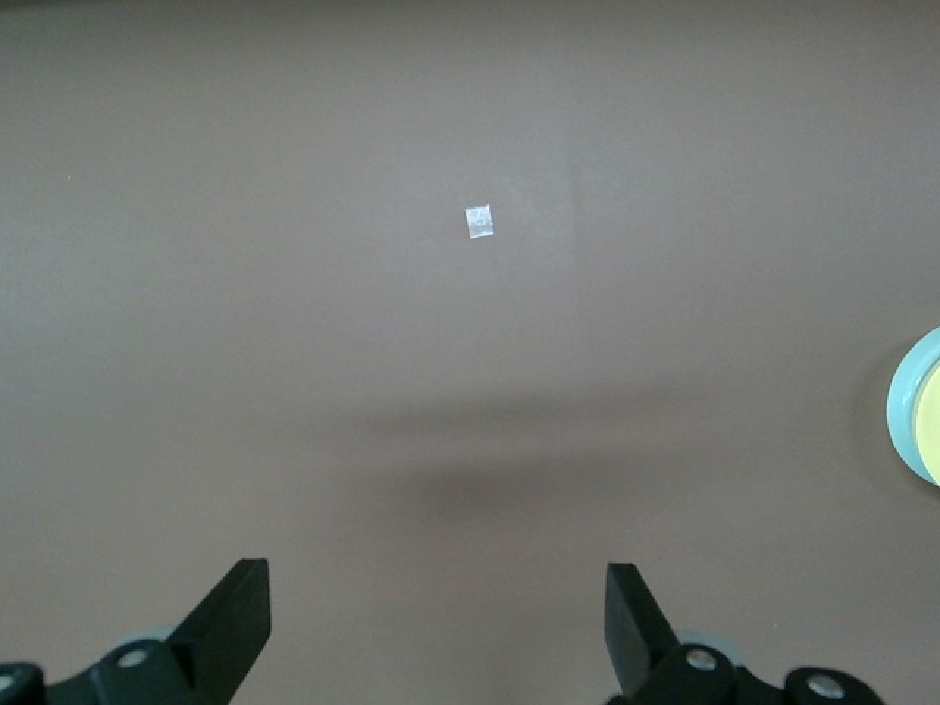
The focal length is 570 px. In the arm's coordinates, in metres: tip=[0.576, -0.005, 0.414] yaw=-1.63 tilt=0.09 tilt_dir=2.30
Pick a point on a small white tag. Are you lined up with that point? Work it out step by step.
Small white tag: at (478, 216)
Spot straight below the gripper: (490, 357)
Error right in the image ≈ -0.010 m
Error up in the image ≈ 0.141 m
Image right, in the arm's axes = (cos(yaw), sin(yaw)) = (cos(-1.63), sin(-1.63)) = (-0.059, -0.998)
Image up, in the arm's axes = (-sin(yaw), cos(yaw)) = (0.998, -0.059)
Move = error right × image right + error up × image up = -0.010 × (-0.059, -0.998) + 0.141 × (0.998, -0.059) = (0.141, 0.002) m
New position = tip + move = (0.576, -0.005) + (0.141, 0.002) = (0.717, -0.003) m
Distance to move = √(0.141² + 0.002²) = 0.141 m
Lined up (within 0.02 m)? 0.141 ≥ 0.02, so no
